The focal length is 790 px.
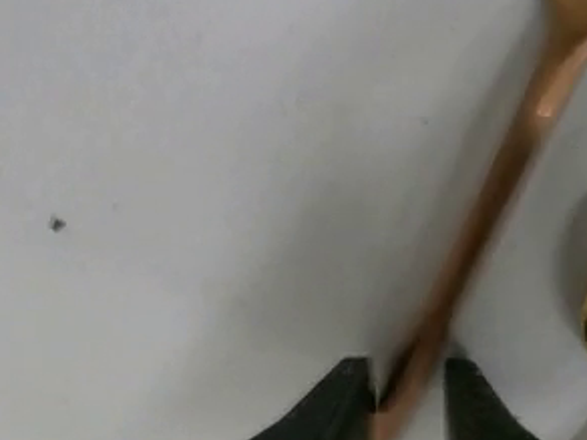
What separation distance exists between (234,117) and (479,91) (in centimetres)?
4.1

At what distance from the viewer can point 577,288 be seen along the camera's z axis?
0.403 feet

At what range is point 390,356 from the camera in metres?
0.147

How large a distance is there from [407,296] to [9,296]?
8.9 cm

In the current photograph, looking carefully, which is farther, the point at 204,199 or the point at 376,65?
the point at 204,199

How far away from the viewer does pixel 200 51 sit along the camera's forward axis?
12.8 cm

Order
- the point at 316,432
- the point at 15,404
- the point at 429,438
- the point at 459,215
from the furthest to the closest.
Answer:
the point at 15,404, the point at 429,438, the point at 459,215, the point at 316,432

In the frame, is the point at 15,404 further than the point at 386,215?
Yes

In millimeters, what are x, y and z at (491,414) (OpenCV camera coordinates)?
(28, 27, 106)

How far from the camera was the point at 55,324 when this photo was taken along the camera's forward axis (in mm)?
178

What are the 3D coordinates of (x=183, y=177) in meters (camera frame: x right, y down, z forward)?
(-0.018, -0.007, 0.143)

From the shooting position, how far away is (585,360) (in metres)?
0.130

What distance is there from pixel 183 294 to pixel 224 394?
0.087ft

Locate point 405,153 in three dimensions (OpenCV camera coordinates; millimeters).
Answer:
(18, -10, 123)

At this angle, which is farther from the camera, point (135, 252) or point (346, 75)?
point (135, 252)

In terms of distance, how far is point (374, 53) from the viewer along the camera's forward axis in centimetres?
11.7

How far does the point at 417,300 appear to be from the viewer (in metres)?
0.138

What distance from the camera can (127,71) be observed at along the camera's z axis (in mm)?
136

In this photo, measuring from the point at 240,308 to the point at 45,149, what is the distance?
45mm

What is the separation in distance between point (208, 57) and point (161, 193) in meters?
0.030

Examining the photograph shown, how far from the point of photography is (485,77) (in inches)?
4.40

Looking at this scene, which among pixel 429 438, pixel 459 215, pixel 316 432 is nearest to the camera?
pixel 316 432

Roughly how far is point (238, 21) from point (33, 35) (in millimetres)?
37
